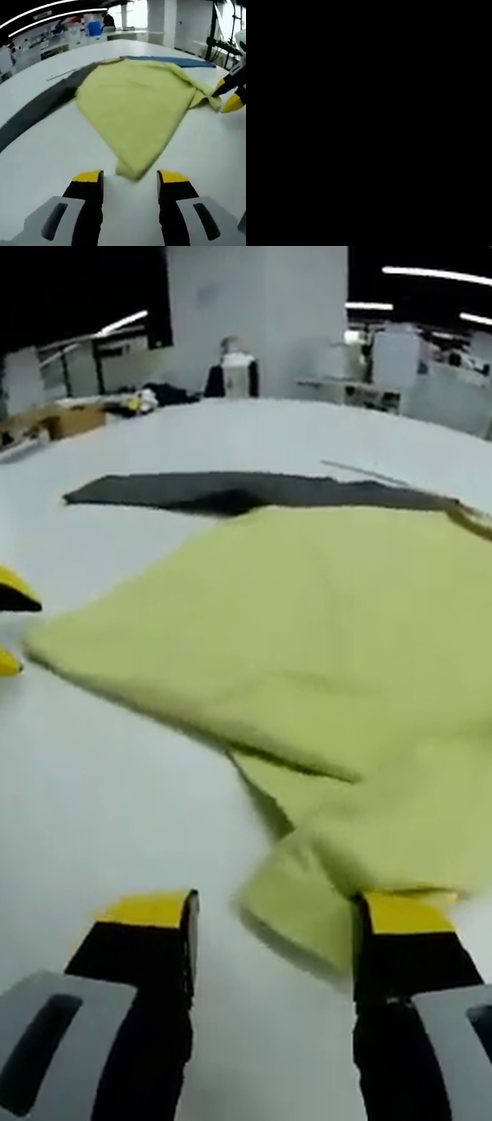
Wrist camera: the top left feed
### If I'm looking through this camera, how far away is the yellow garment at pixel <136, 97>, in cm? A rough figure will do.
23 centimetres

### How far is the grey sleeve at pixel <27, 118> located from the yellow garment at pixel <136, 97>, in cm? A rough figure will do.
24 centimetres

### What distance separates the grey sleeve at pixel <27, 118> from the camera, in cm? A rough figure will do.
21 centimetres

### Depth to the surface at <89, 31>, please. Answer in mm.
1965 millimetres

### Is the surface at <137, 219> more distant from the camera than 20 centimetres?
no

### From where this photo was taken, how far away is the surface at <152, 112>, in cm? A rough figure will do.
20 centimetres

